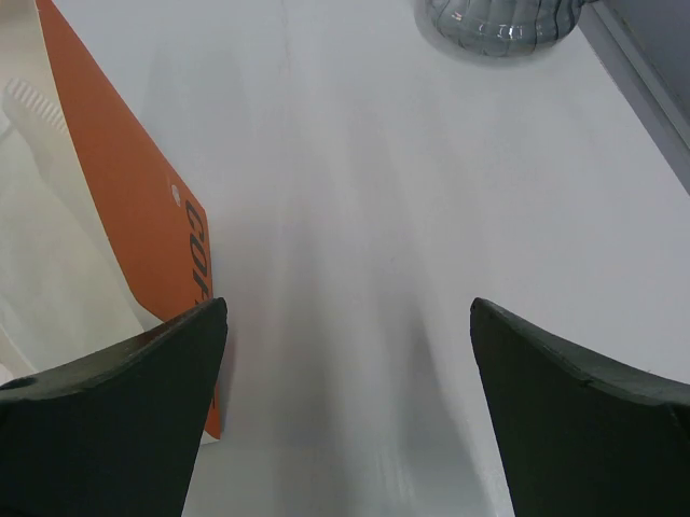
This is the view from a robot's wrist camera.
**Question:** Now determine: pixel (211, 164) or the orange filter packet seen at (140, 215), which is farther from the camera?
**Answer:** pixel (211, 164)

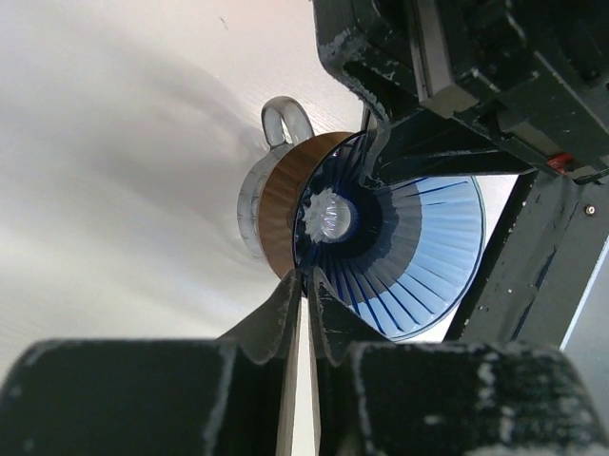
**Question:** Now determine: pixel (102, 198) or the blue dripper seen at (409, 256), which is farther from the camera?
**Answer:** pixel (102, 198)

